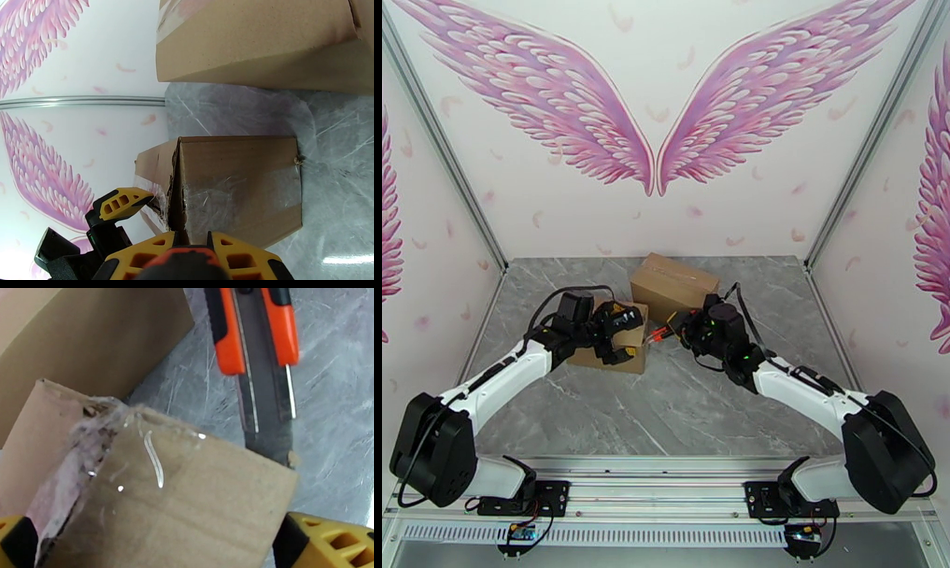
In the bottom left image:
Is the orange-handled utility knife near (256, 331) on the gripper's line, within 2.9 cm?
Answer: No
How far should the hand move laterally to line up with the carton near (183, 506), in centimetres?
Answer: 0.6 cm right
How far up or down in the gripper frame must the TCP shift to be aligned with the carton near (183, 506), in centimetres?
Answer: 1.4 cm up
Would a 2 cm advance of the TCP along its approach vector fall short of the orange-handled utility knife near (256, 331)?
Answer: Yes
